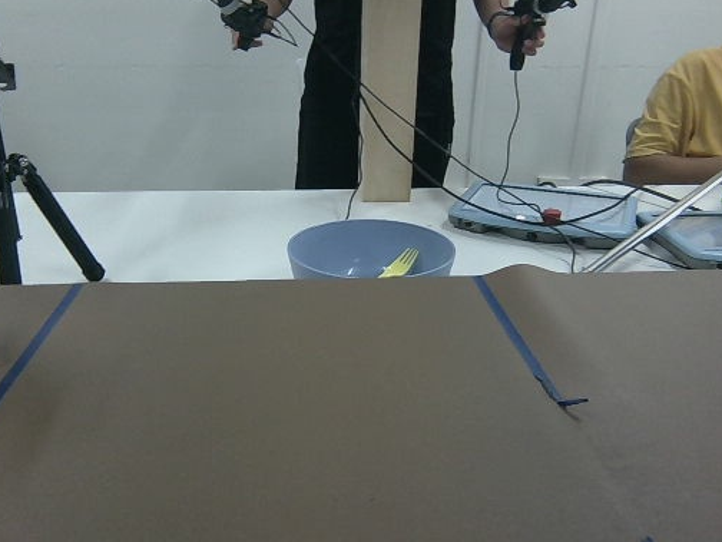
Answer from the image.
depth of the surface at [447, 128]
I need it in mm. Leave out the unit.
=> 1584
Is the gap between the camera and the surface at [361, 515] smaller than 230 mm? Reply YES or NO.
=> NO
Distance, the surface at [361, 515] to the surface at [258, 337]? I need it in mm. Leave out the unit.
=> 218
I want to know how far the surface at [706, 452] is from the camera. I need it in mm. Leave out the unit.
=> 431
